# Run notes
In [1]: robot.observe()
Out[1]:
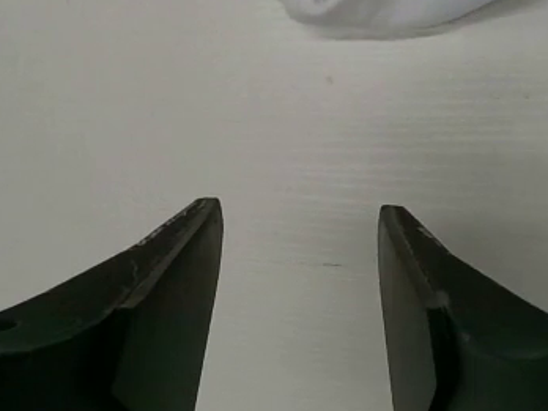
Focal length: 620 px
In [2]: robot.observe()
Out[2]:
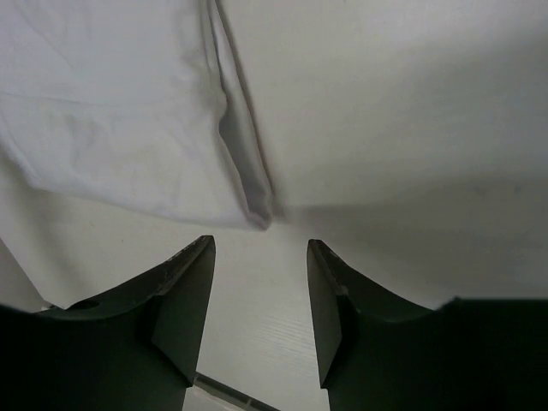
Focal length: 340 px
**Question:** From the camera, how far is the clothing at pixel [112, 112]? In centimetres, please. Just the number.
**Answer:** 23.8

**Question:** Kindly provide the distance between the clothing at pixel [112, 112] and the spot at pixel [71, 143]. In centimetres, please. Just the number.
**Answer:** 8.0

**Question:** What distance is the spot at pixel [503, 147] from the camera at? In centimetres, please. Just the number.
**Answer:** 12.0

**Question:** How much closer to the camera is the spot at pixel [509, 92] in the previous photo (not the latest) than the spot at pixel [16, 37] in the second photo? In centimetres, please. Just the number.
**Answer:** 3.7

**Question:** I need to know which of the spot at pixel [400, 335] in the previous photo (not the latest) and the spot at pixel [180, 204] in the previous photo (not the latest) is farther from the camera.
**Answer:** spot at pixel [180, 204] in the previous photo (not the latest)

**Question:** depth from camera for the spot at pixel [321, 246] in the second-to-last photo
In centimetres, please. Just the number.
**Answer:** 27.3

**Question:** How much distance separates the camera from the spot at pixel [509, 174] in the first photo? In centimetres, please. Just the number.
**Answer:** 23.7

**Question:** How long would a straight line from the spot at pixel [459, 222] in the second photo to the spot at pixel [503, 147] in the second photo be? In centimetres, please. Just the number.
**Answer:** 3.5

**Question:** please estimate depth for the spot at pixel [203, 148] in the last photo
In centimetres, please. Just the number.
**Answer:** 19.9

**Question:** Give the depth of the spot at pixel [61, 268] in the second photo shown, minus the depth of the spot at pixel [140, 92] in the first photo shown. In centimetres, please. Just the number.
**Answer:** 24.8

